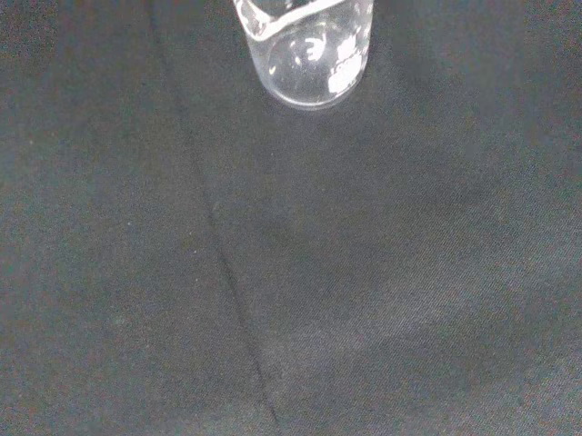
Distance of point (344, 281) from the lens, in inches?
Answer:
Roughly 9.2 in.
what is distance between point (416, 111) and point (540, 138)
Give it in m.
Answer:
approx 0.054 m
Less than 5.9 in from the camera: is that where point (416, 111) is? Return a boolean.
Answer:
false
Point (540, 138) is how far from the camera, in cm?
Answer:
The camera is 24.3 cm from point (540, 138).
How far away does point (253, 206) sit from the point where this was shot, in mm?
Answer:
About 245 mm from the camera.
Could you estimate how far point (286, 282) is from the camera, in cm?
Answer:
Looks like 23.5 cm.
